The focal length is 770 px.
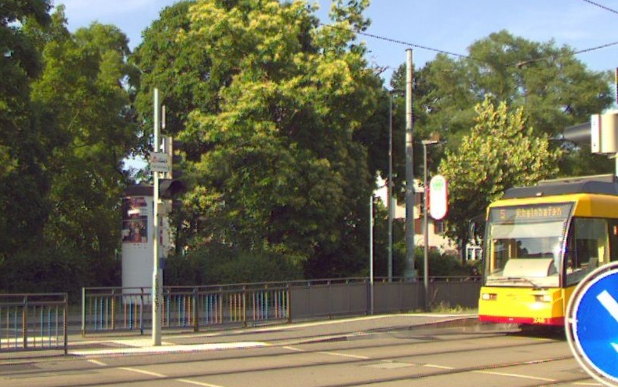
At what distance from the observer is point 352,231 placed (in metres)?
33.4

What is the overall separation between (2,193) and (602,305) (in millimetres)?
22056

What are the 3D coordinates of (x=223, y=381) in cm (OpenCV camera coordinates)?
(-103, 217, 918)

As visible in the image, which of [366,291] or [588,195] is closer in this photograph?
[588,195]

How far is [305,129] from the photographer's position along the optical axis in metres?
32.9

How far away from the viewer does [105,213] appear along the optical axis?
34916mm

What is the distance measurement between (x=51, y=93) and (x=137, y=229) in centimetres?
853

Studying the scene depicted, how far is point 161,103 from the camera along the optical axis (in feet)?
131

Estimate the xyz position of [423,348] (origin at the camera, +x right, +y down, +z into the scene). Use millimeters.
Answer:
(1836, 2492, 13271)

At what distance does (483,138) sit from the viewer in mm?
23697

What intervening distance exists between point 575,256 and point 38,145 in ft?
55.7

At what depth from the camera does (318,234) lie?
31.3m

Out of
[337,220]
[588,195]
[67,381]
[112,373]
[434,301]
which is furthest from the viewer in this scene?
[337,220]

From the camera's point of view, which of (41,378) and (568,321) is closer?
(568,321)

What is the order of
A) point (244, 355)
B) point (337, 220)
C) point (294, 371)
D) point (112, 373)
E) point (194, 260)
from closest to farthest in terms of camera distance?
point (112, 373)
point (294, 371)
point (244, 355)
point (194, 260)
point (337, 220)

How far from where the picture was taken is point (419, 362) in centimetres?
1152

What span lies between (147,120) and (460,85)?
18153 mm

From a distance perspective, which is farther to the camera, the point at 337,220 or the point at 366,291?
the point at 337,220

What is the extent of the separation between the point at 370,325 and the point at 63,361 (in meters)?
7.70

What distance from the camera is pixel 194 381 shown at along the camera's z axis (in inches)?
355

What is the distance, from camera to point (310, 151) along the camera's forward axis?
30808mm

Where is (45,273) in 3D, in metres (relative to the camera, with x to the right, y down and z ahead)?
(-8.53, 2.46, 23.91)

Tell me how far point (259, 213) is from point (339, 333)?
59.3 feet
